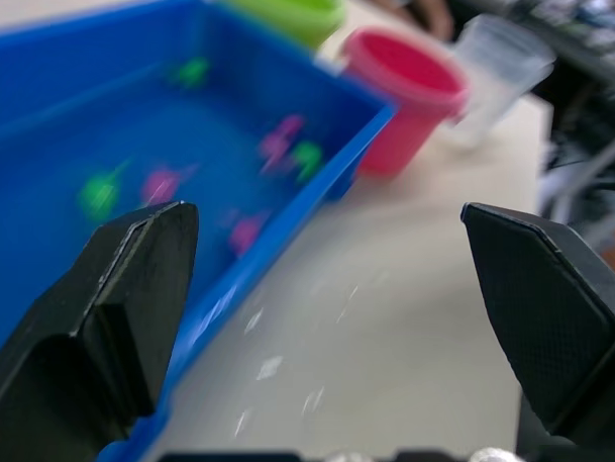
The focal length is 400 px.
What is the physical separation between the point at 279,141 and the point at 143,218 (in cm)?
27.1

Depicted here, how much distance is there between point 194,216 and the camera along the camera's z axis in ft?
0.320

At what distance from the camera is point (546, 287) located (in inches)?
2.66

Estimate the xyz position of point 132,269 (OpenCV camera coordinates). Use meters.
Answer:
(-0.027, 0.006, 0.062)

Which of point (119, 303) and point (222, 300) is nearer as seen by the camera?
point (119, 303)

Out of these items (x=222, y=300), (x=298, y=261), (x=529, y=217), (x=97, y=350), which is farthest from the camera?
(x=298, y=261)

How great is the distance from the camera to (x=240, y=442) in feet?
0.648

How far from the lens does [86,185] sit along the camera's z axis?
0.238 m

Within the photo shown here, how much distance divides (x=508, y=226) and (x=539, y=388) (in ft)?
0.100

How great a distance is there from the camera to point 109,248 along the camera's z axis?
6.6cm

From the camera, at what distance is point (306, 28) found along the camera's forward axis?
0.358 metres

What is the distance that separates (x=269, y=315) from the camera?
250 millimetres

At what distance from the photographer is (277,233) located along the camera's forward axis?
0.202 m

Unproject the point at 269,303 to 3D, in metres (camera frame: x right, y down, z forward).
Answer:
(-0.025, 0.047, 0.255)

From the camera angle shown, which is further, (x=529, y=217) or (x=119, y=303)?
(x=529, y=217)

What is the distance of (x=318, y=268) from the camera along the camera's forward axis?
0.287 metres

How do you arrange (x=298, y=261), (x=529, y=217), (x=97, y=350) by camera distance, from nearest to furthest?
1. (x=97, y=350)
2. (x=529, y=217)
3. (x=298, y=261)

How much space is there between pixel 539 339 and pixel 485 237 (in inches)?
1.04

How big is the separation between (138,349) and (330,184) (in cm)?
18.9

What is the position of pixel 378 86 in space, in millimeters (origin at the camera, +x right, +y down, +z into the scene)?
(57, -117, 322)

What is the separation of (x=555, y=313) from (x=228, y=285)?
0.130 m

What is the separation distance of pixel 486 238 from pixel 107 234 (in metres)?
0.077
